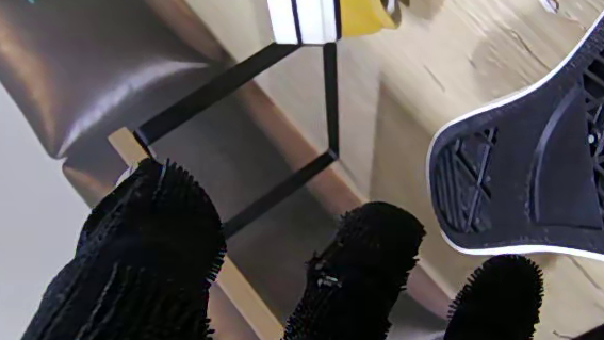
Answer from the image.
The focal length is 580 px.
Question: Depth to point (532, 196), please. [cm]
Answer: Maybe 18.8 centimetres.

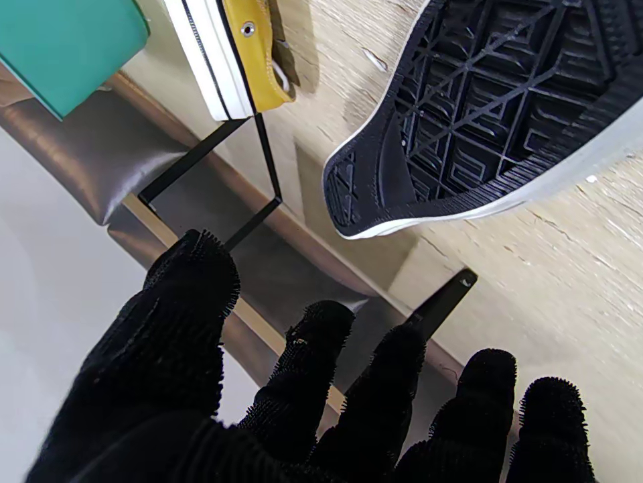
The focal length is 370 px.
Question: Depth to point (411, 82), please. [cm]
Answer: Maybe 14.8 centimetres.

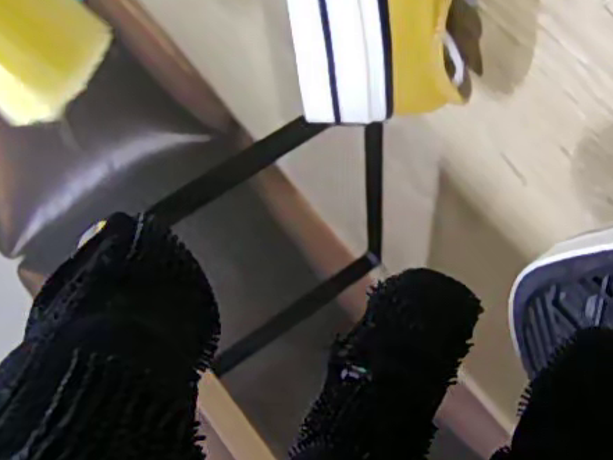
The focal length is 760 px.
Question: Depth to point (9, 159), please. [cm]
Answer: Maybe 60.7 centimetres.

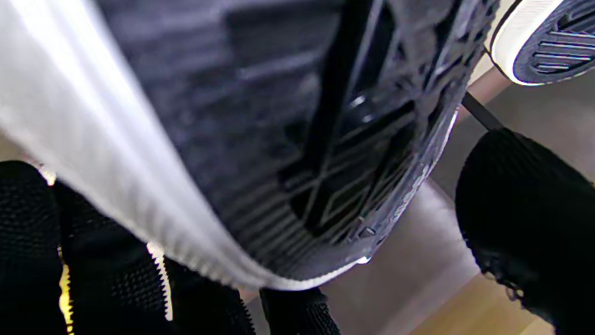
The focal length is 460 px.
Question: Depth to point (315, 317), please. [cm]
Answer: Maybe 10.9 centimetres.

